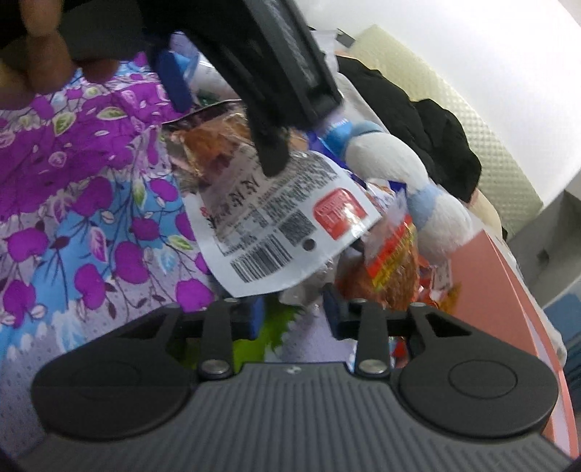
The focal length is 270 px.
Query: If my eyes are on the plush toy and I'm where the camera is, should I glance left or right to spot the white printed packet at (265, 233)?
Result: left
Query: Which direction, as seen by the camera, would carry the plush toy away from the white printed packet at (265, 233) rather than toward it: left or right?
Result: right
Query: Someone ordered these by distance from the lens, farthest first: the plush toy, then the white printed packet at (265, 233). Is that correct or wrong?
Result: correct
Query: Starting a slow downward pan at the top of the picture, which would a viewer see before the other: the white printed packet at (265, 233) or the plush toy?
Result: the plush toy
